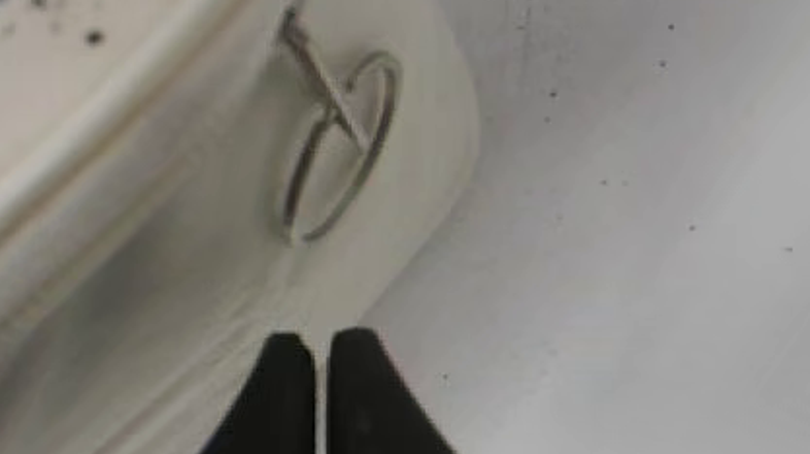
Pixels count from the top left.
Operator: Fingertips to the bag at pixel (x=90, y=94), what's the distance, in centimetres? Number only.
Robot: 5.8
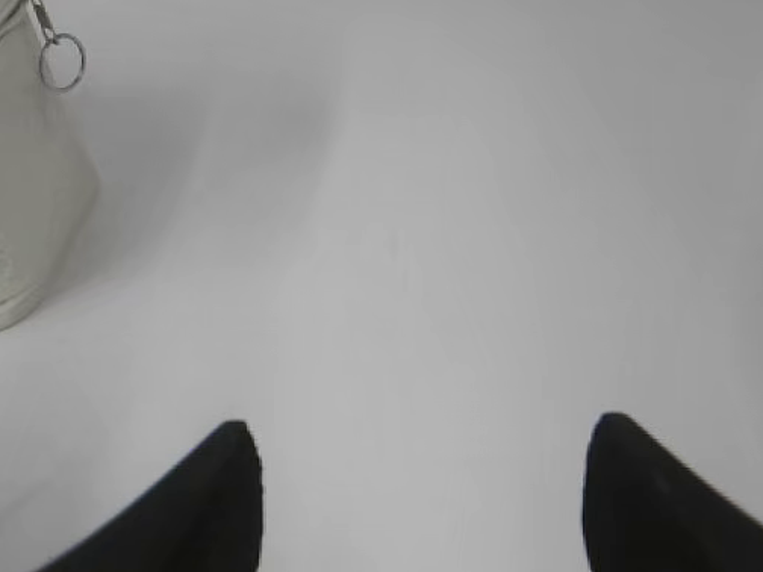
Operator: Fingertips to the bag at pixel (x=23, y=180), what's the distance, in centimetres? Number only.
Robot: 34.7
